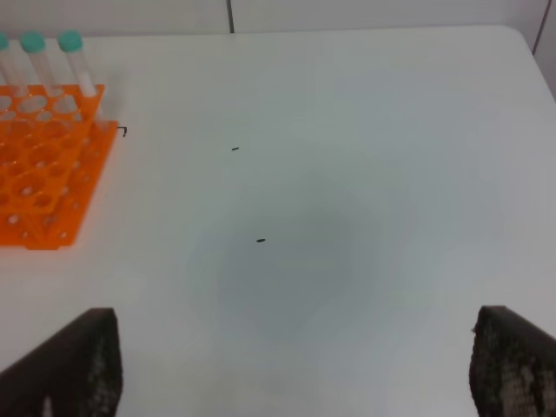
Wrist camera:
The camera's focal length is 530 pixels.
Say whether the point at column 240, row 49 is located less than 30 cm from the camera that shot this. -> No
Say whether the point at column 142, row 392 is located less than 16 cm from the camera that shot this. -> No
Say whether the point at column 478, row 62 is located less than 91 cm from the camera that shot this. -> Yes
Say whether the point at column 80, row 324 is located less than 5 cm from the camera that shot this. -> No
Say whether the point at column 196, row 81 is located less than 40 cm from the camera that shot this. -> No
